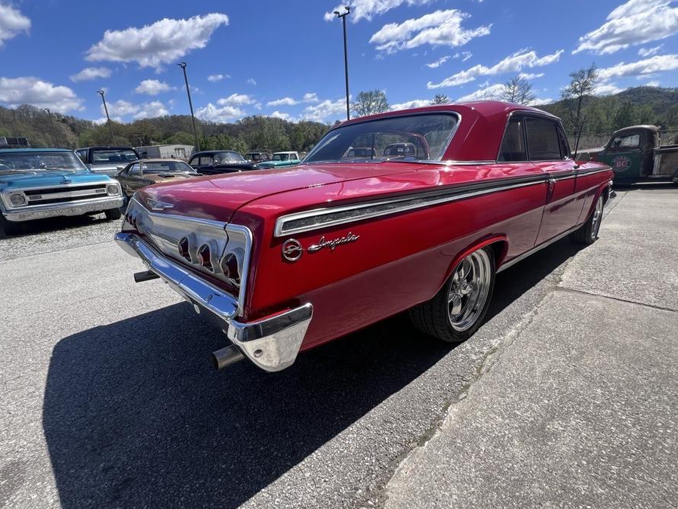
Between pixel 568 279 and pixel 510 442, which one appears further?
pixel 568 279

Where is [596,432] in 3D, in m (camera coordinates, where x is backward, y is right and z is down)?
(-1.65, 1.21, 0.84)

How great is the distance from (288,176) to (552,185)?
92.5 inches

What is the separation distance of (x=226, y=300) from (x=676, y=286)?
394 cm

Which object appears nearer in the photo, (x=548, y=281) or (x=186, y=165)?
(x=548, y=281)

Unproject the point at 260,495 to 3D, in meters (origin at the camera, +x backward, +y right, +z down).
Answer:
(-1.43, -0.32, 0.97)

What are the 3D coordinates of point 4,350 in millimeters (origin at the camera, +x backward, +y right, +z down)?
(-2608, -2464, 709)

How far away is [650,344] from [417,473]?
1946 millimetres

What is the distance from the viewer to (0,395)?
2.12 meters

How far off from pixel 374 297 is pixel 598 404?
1.33 meters

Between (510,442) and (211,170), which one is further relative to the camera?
(211,170)

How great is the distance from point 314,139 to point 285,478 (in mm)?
76208

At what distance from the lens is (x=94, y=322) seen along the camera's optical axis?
2.99 metres

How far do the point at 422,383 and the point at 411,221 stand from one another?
98 cm

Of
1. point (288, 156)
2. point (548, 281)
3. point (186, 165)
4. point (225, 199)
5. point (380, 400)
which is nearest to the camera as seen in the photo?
point (225, 199)

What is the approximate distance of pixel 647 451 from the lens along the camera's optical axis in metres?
1.54

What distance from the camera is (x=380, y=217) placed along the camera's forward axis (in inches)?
62.6

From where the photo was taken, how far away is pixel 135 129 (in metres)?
78.4

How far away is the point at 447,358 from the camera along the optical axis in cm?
228

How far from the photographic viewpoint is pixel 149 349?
2.53 m

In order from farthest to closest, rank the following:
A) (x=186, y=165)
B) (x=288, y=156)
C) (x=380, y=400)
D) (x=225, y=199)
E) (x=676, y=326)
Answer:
1. (x=288, y=156)
2. (x=186, y=165)
3. (x=676, y=326)
4. (x=380, y=400)
5. (x=225, y=199)

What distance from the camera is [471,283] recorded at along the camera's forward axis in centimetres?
251

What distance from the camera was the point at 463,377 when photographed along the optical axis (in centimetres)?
208
